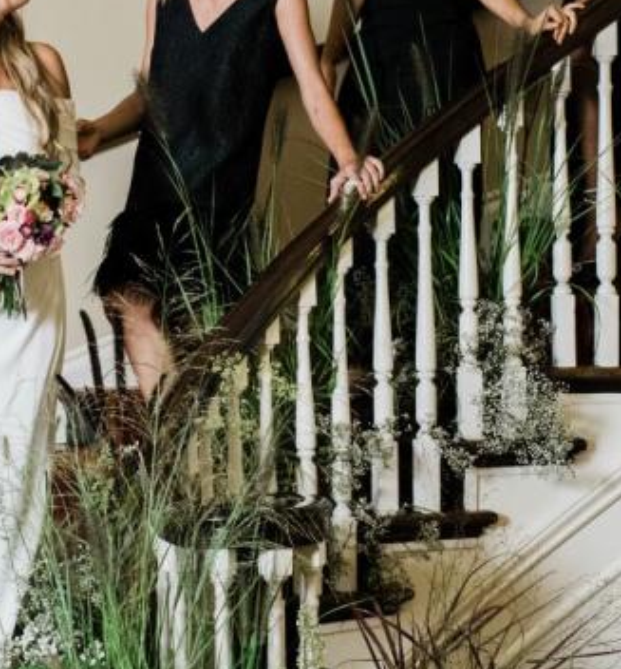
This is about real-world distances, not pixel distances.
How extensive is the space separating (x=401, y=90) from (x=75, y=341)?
168 cm

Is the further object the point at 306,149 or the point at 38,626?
the point at 306,149

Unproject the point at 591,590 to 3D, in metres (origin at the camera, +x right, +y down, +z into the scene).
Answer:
(0.67, 0.61, 4.67)

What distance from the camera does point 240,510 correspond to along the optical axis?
365 cm

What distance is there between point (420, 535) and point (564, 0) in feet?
5.51

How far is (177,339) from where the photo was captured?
437 centimetres

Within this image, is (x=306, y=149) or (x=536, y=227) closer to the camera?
(x=536, y=227)

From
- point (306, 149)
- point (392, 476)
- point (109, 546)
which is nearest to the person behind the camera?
point (109, 546)

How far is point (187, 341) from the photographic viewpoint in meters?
4.30

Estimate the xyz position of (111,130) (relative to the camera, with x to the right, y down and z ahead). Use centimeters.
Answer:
(-52, -54, 507)

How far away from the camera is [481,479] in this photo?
4525mm

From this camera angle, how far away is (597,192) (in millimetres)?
4615

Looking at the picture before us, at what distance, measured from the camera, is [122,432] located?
4.41 meters

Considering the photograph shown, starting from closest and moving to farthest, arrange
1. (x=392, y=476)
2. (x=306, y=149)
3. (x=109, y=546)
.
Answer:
(x=109, y=546), (x=392, y=476), (x=306, y=149)

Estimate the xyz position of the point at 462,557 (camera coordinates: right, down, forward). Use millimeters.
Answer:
(348, 513, 4477)

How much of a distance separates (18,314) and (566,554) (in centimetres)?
150

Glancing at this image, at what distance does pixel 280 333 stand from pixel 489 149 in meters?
1.91

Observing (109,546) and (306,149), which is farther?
(306,149)

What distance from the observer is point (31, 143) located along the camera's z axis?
4.03 meters

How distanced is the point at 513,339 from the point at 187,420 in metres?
0.98

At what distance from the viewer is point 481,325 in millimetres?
4485

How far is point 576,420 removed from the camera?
460 cm

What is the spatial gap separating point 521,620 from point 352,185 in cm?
109
